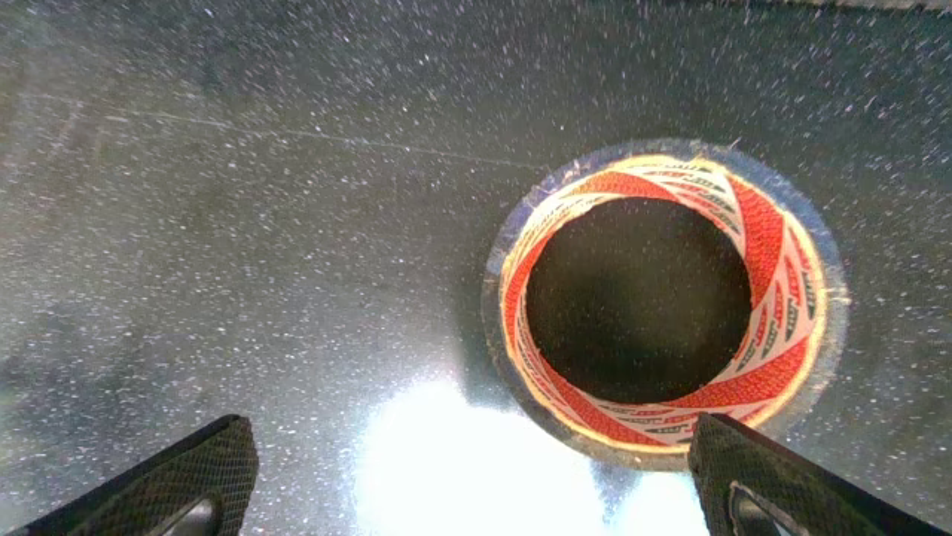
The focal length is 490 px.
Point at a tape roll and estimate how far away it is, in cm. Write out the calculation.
Location: (692, 173)
Endpoints: (494, 361), (834, 242)
Size in pixels = √((834 - 494)² + (361 - 242)²) = 360 px
Real size ≈ 9.0 cm
Depth = focal length × real size / size in pixels = 490 × 9.0 / 360 = 12.2 cm
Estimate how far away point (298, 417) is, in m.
0.206
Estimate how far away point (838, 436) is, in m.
0.158
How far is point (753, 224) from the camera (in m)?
0.142
